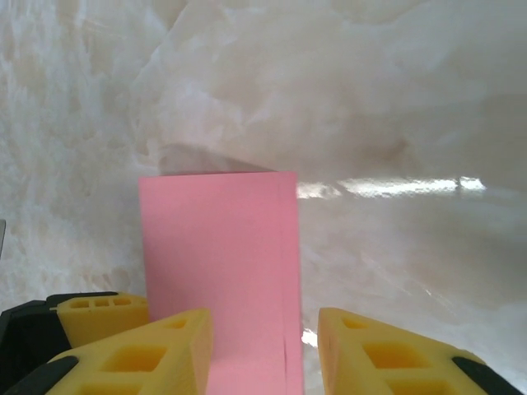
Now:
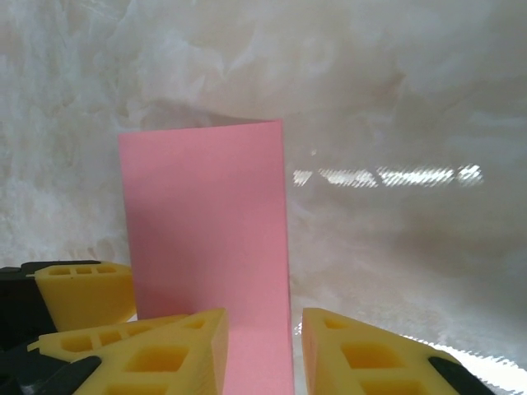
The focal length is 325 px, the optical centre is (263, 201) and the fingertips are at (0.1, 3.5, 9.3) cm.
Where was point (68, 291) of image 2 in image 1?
[87, 324]
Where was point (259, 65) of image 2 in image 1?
[276, 122]
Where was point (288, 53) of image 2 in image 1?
[303, 114]
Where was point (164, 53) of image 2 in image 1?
[185, 101]
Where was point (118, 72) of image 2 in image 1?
[139, 113]
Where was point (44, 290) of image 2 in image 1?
[65, 323]
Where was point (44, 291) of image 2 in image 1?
[65, 325]
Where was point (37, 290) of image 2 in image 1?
[59, 323]
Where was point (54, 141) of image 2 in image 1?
[72, 171]
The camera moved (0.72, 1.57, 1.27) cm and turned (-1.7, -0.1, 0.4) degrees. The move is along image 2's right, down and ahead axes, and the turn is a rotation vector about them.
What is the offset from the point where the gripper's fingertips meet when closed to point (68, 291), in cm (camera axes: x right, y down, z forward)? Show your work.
Match in image 1: (87, 324)
Lens distortion: small
Corrected for the turn = (87, 324) rotated by (1.7, 0.1, -0.4) degrees = (90, 314)
Parallax in y = 314 - 291 = 23 px
Pixels from centre = 314 - 201 = 113 px
Depth = (focal length * move down - pixels from centre * move ahead) / parallax = (325 * 1.57 - 113 * 1.27) / 23 = (510.25 - 143.51) / 23 = 366.74 / 23 = 15.9 cm
Right of the camera ~ -9.7 cm
Down from the camera ~ 4.5 cm
From the fingertips = (right, down, depth) - fingertips = (-9.7, 4.5, 15.9) - (0.1, 3.5, 9.3) = (-9.8, 1.0, 6.6) cm
Between the fingers? no
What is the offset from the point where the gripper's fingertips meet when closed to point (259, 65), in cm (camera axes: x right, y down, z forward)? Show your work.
Match in image 1: (276, 122)
Lens distortion: small
Corrected for the turn = (276, 122) rotated by (1.7, 0.1, -0.4) degrees = (276, 112)
Parallax in y = 112 - 65 = 47 px
Pixels from centre = 112 - 201 = -89 px
Depth = (focal length * move down - pixels from centre * move ahead) / parallax = (325 * 1.57 - (-89) * 1.27) / 47 = (510.25 - (-113.03)) / 47 = 623.28 / 47 = 13.3 cm
Right of the camera = (x - centre x) * depth / focal length = (259 - 263) * 13.3 / 325 = -0.2 cm
Down from the camera = (y - centre y) * depth / focal length = (65 - 201) * 13.3 / 325 = -5.6 cm
From the fingertips = (right, down, depth) - fingertips = (-0.2, -5.6, 13.3) - (0.1, 3.5, 9.3) = (-0.3, -9.1, 4.0) cm
Between the fingers? no
